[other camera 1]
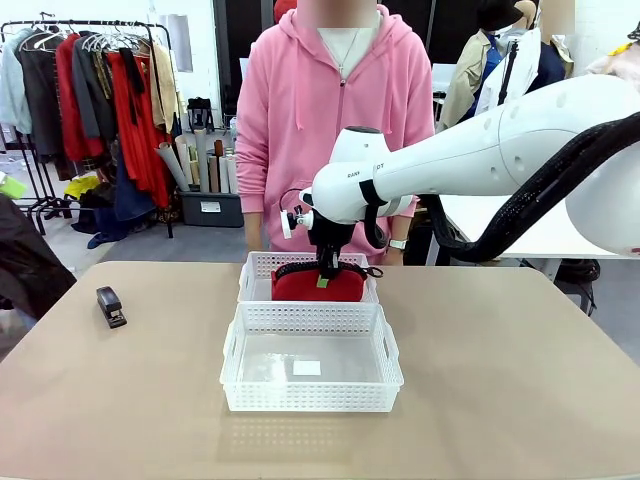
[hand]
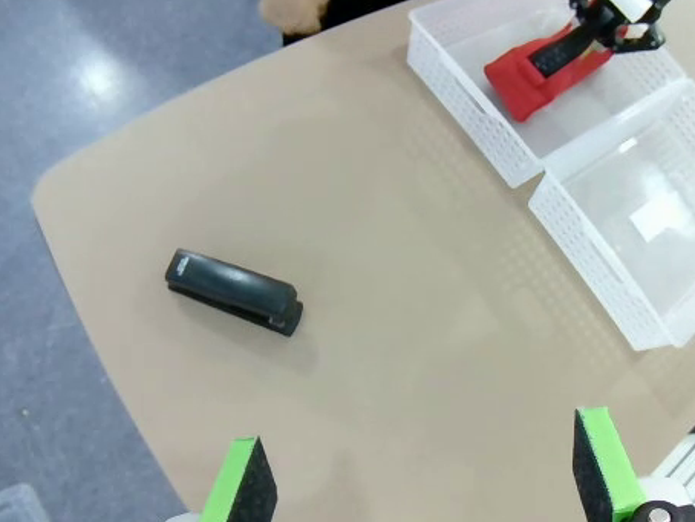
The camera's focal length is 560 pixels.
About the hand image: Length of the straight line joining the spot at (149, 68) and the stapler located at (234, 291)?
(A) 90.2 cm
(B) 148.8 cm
(B)
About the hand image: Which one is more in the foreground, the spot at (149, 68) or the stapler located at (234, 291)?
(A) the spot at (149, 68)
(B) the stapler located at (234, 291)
(B)
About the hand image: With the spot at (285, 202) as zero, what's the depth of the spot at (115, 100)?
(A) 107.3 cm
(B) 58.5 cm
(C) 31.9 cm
(A)
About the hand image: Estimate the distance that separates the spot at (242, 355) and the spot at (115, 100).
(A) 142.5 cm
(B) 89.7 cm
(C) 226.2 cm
(A)
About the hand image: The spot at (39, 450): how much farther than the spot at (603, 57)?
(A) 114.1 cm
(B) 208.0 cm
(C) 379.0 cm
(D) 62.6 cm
(D)
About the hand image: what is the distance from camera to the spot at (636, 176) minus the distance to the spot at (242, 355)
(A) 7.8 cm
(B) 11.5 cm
(B)
